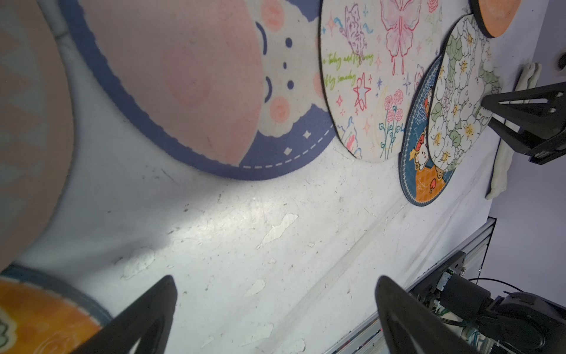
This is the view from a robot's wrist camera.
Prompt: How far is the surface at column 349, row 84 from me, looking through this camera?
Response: 15 centimetres

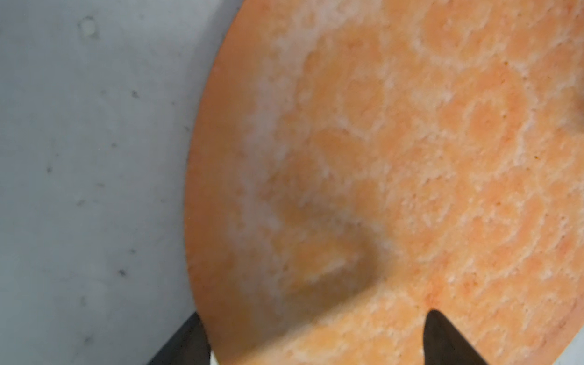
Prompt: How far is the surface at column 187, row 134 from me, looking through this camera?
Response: 8 centimetres

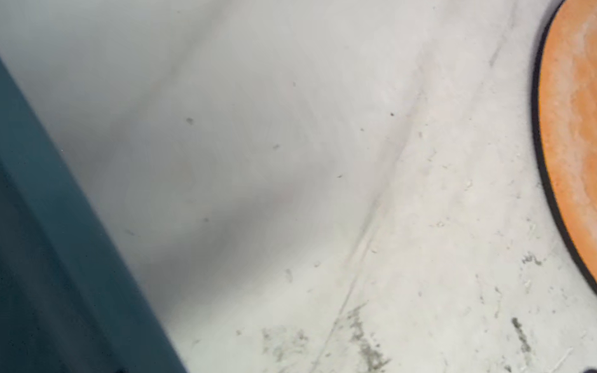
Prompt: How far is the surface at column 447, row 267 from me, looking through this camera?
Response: 18 centimetres

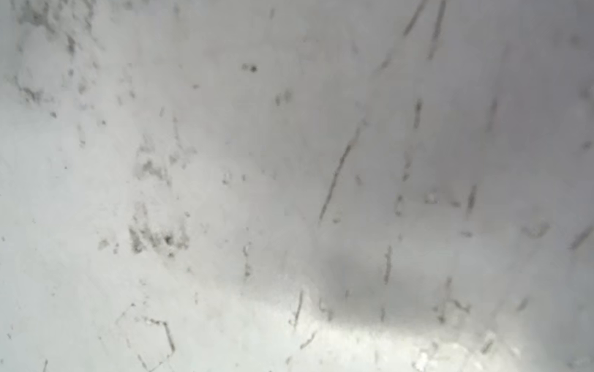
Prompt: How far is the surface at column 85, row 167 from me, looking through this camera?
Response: 14 centimetres

